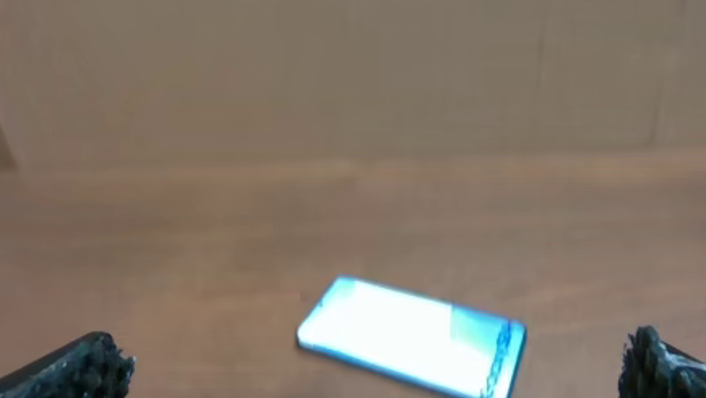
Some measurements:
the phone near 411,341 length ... 157 mm
